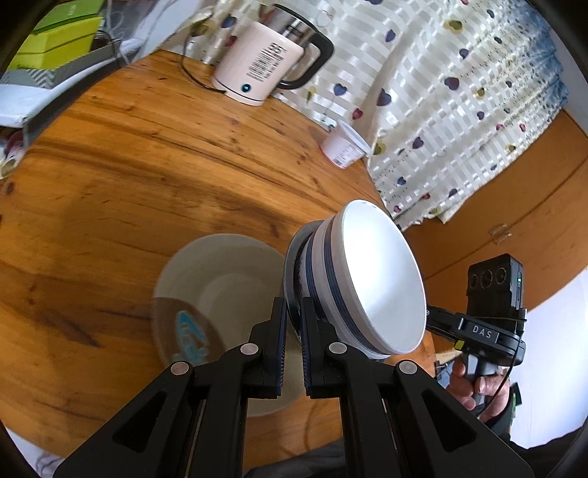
Operator: Tell me the distance from the camera to the spot at (296, 207).
Robot: Roughly 335 mm
Operator: Which sits in front relative to the camera, the spot at (414, 207) or the spot at (327, 240)?
Robot: The spot at (327, 240)
Operator: What depth does the camera see the spot at (113, 147) at?
Robot: Roughly 177 mm
Operator: Checking: how far is the spot at (465, 215) from my camera right now?
Robot: Roughly 912 mm
Operator: Kindly provide the distance between the spot at (414, 207) and the spot at (113, 147).
Robot: Roughly 1210 mm
Operator: Is the gap between the camera and the spot at (367, 67) smaller than 300 mm? Write 1 for yes and 0 for no.
Robot: 0
